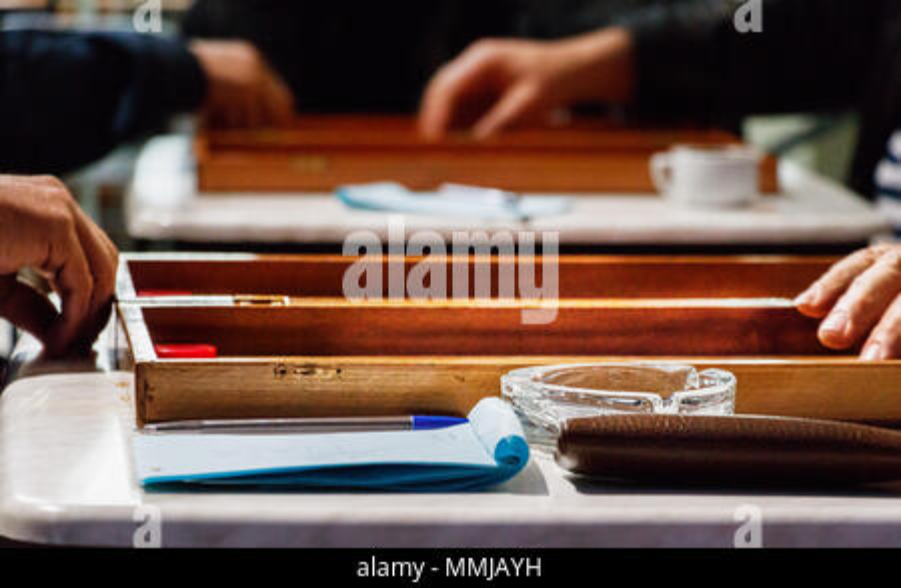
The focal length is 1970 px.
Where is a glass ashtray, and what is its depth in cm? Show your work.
Position in the image: (611, 393)
Edge pixels: (507, 399), (733, 387)
Span in pixels = √((733 - 507)² + (399 - 387)²) = 226 px
Actual span ≈ 10.0 cm
Distance from the camera = focal length · actual span / span in pixels = 1970 · 10.0 / 226 = 87.2 cm
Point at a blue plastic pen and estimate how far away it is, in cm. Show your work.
Position in the image: (303, 425)
Edge pixels: (143, 429), (467, 421)
Span in pixels = √((467 - 143)² + (429 - 421)²) = 324 px
Actual span ≈ 14.3 cm
Distance from the camera = focal length · actual span / span in pixels = 1970 · 14.3 / 324 = 86.9 cm
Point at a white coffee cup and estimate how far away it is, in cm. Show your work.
Position in the image: (707, 175)
Edge pixels: (651, 173), (757, 177)
Span in pixels = √((757 - 651)² + (177 - 173)²) = 106 px
Actual span ≈ 8.1 cm
Distance from the camera = focal length · actual span / span in pixels = 1970 · 8.1 / 106 = 150.5 cm
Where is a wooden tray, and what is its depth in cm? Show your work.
Position in the image: (437, 165)
Edge pixels: (197, 157), (773, 161)
Span in pixels = √((773 - 197)² + (161 - 157)²) = 576 px
Actual span ≈ 46.0 cm
Distance from the camera = focal length · actual span / span in pixels = 1970 · 46.0 / 576 = 157.3 cm
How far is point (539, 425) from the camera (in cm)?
86.8
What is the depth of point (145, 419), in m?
0.86
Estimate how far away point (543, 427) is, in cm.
86.8
